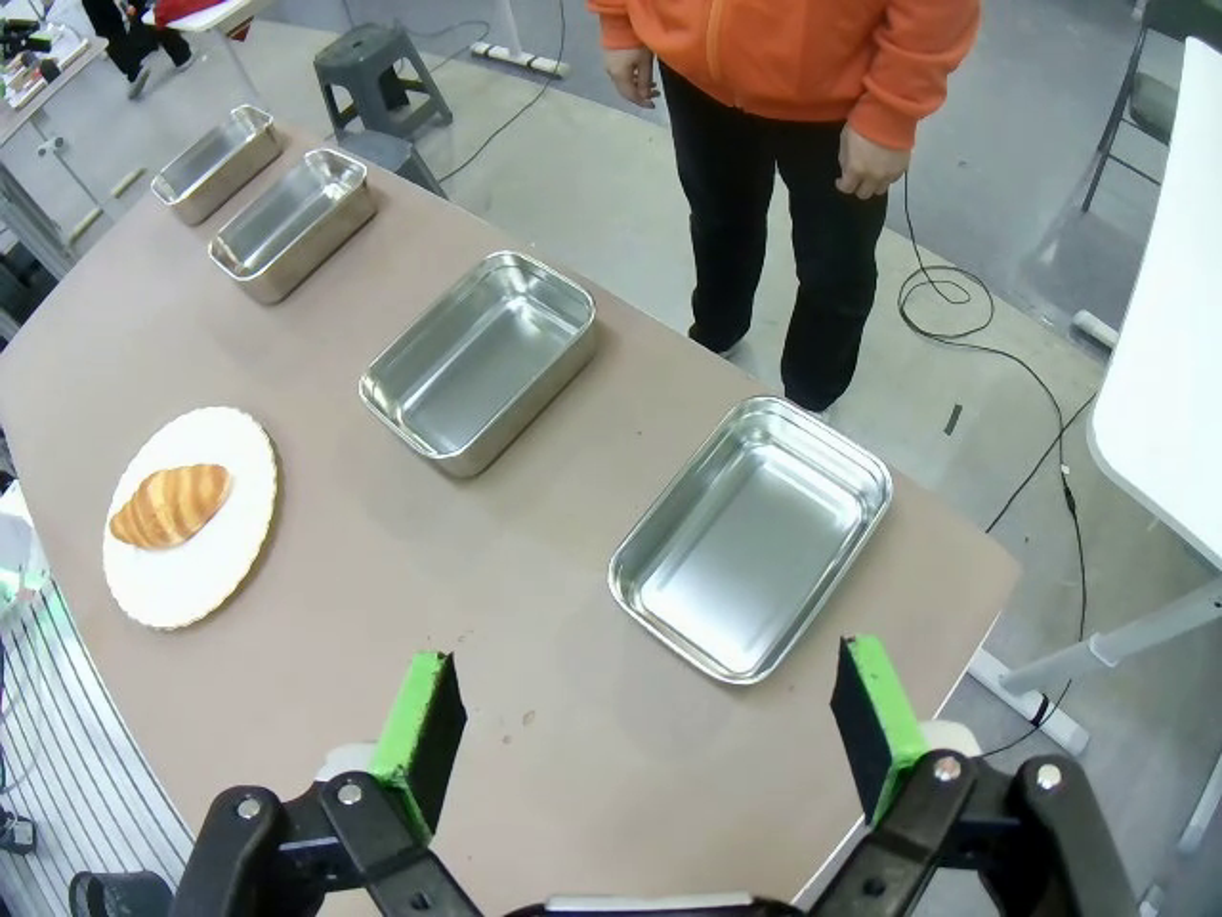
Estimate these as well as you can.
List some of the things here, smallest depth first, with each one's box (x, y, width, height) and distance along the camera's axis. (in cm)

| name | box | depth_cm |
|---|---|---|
| white table | [999, 40, 223, 812] | 48.3 |
| rectangular metal tray | [609, 397, 283, 287] | 49.3 |
| white plate | [103, 407, 174, 222] | 53.0 |
| croissant | [109, 464, 122, 86] | 53.2 |
| rectangular metal tray | [359, 252, 237, 226] | 59.5 |
| rectangular metal tray | [208, 149, 168, 155] | 72.1 |
| rectangular metal tray | [151, 105, 130, 120] | 72.3 |
| gray plastic stool | [338, 130, 109, 69] | 144.4 |
| gray plastic stool | [313, 23, 140, 115] | 170.8 |

